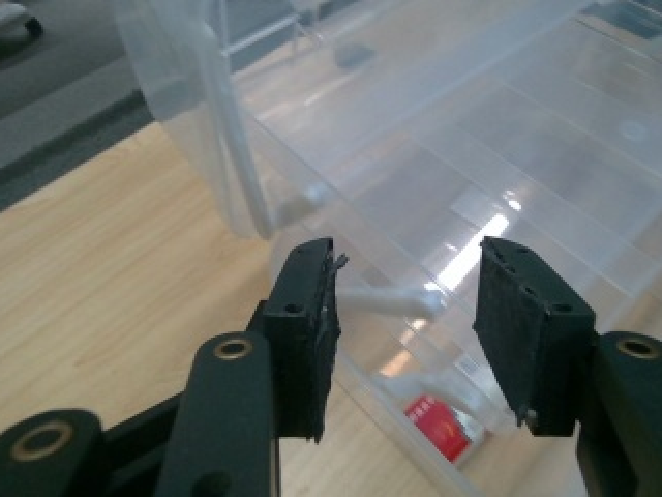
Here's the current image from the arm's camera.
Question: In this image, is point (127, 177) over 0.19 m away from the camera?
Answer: yep

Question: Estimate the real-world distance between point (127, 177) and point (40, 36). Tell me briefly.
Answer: Close to 1.58 m.

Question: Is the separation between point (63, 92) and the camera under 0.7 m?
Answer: nope

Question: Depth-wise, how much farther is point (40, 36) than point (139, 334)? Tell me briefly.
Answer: I'd say 1.27 m.

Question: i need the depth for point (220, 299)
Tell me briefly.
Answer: Looks like 0.35 m.

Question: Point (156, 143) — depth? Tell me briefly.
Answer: Around 0.45 m.

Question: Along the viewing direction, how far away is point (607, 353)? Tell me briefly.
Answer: It's roughly 0.06 m from the lens.

